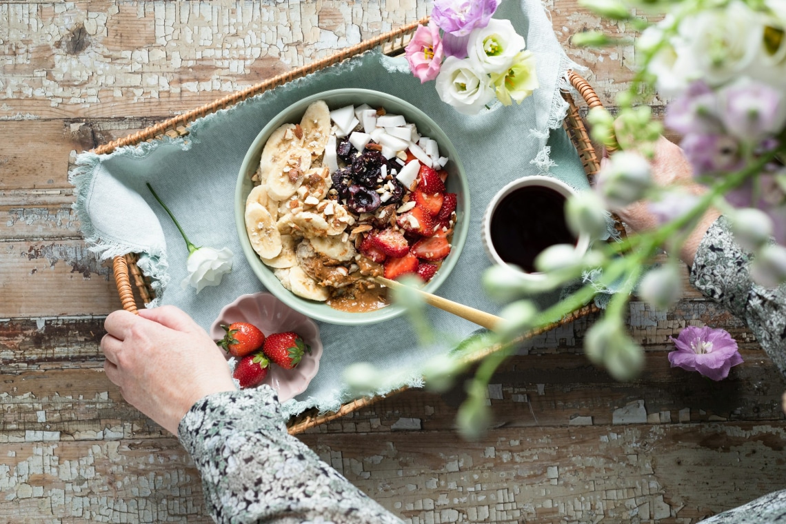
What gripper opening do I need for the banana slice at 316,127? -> 2.4 centimeters
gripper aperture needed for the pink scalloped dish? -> 9.4 centimeters
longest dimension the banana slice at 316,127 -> 4.8 centimeters
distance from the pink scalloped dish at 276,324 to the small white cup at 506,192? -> 22.8 centimeters
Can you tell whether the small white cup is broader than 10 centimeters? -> No
